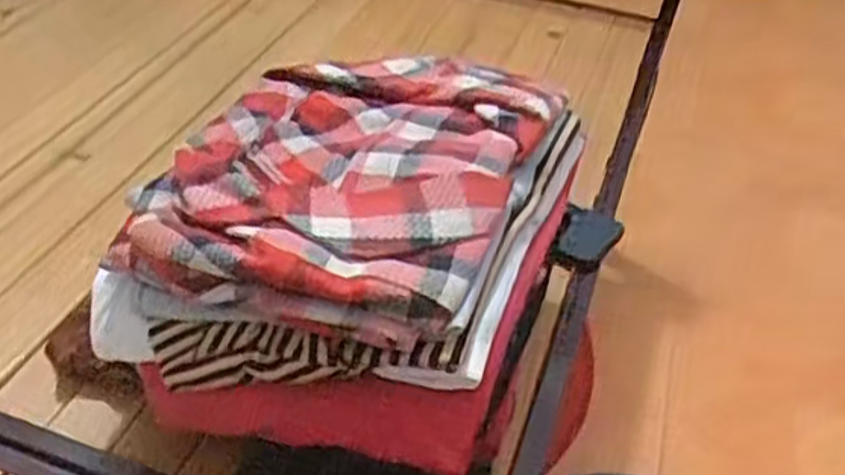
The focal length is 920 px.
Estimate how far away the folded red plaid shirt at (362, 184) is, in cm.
56.3
